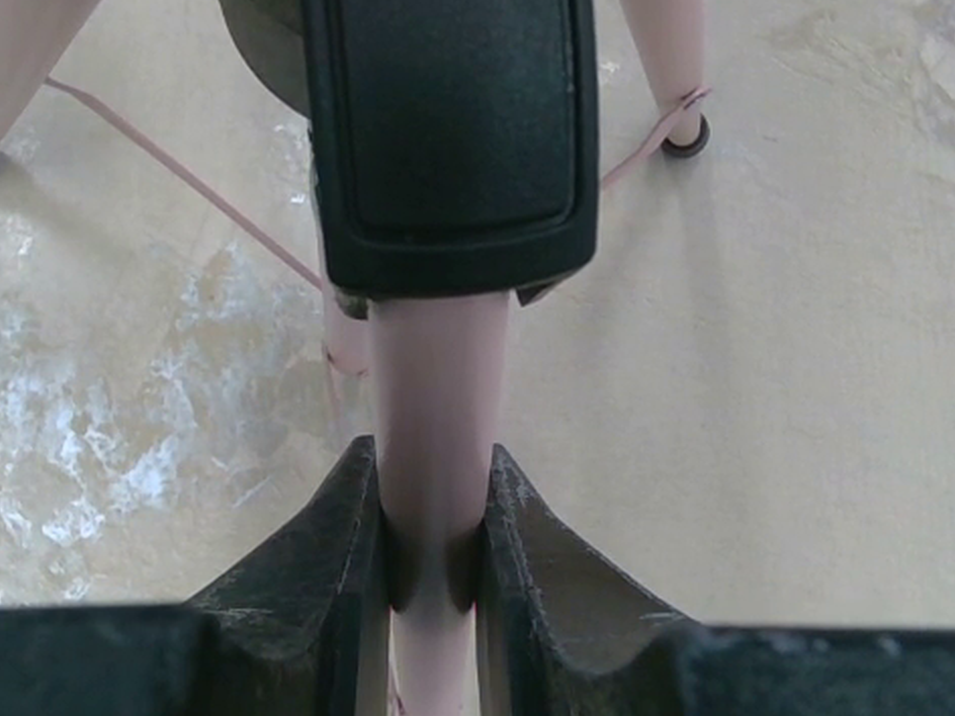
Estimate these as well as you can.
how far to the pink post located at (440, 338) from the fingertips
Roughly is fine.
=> The fingertips are 7cm from the pink post located at (440, 338).
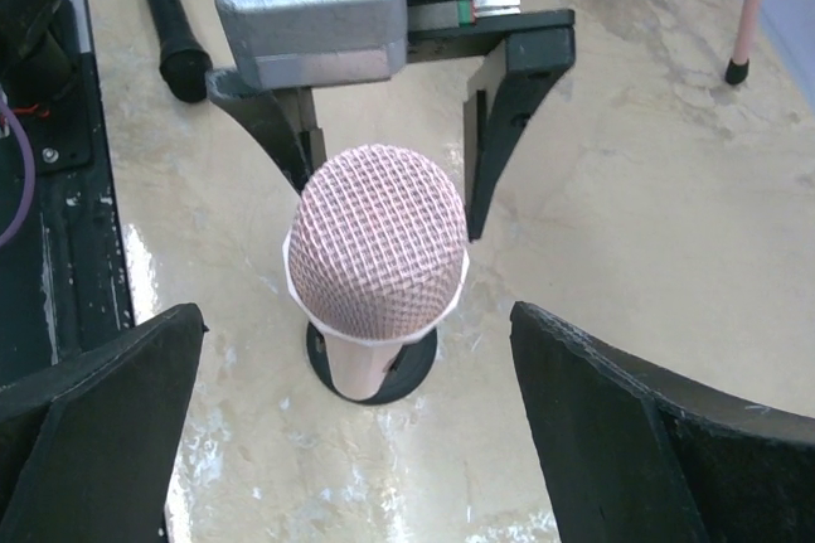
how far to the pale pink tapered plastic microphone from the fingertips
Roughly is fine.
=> The fingertips are 4cm from the pale pink tapered plastic microphone.
